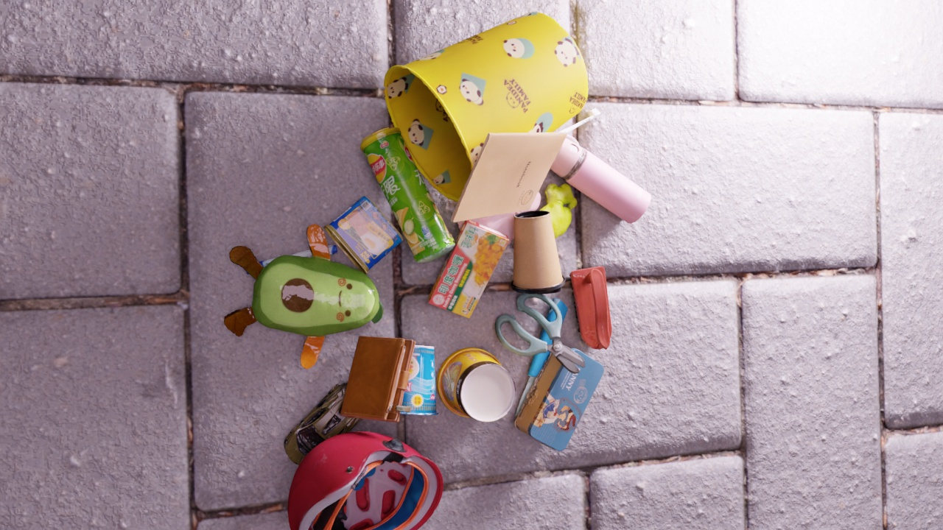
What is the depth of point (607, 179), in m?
1.167
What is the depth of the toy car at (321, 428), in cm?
108.7
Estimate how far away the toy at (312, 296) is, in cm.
105.5
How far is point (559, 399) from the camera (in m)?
1.141
